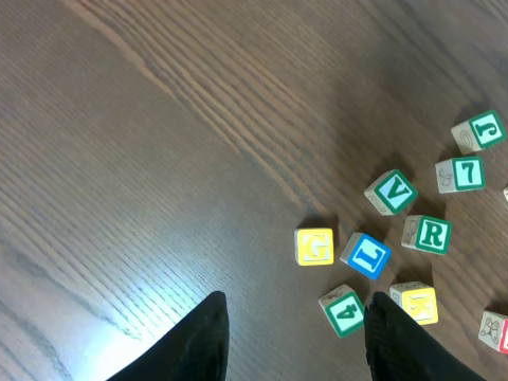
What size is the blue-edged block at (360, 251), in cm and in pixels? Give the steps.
True size ~ 3.6 cm
Edge pixels: (347, 244), (384, 265)
Size in pixels = sqrt((384 - 347)**2 + (265 - 244)**2) = 43 px
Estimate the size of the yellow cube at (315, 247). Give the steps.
True size ~ 3.1 cm
Edge pixels: (295, 247), (332, 247)
Size in pixels = 332 - 295 = 37 px
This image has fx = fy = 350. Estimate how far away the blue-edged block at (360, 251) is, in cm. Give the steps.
Depth = focal length * true size / size in pixels = 350 * 3.6 / 43 = 29.3 cm
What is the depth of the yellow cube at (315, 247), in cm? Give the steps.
Depth = focal length * true size / size in pixels = 350 * 3.1 / 37 = 29.3 cm
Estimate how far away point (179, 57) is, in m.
0.324
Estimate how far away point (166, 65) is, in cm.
32.2
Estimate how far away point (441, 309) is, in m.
0.328
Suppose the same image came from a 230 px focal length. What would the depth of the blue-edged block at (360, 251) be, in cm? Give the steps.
Depth = focal length * true size / size in pixels = 230 * 3.6 / 43 = 19.3 cm
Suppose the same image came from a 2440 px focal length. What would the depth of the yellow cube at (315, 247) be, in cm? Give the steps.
Depth = focal length * true size / size in pixels = 2440 * 3.1 / 37 = 204.4 cm
